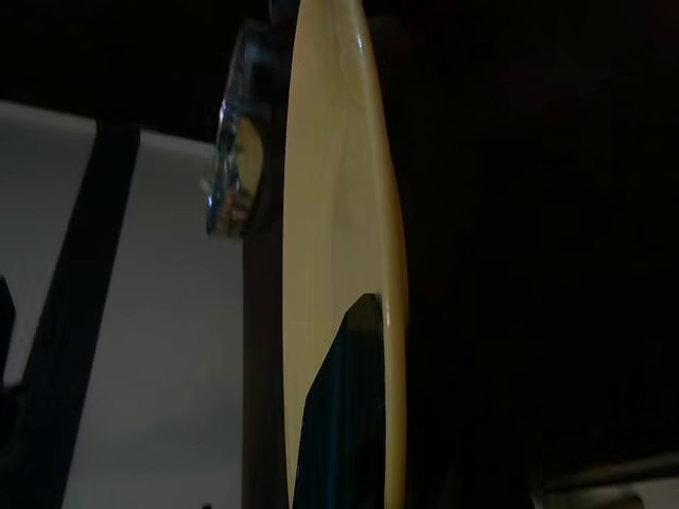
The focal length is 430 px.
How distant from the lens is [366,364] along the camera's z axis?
7.3 centimetres

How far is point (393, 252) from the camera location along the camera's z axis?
72mm

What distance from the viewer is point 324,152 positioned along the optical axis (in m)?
0.192

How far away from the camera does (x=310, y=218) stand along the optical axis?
0.704 feet

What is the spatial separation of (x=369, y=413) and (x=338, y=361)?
1.2 centimetres

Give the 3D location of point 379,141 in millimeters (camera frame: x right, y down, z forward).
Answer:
(6, -18, 72)

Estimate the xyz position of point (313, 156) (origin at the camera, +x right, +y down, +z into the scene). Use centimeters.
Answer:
(-1.3, -4.3, 20.3)

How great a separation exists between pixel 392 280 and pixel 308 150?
14.7 cm

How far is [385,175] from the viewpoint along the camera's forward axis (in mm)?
72

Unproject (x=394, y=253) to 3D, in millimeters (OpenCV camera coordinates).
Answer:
(9, 1, 72)

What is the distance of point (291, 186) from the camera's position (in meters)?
0.233

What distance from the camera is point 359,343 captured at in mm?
77

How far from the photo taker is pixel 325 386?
7.6 centimetres

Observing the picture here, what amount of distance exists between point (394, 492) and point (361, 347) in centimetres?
2.3

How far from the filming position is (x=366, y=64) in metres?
0.074

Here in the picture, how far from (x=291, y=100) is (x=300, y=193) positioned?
0.151 ft
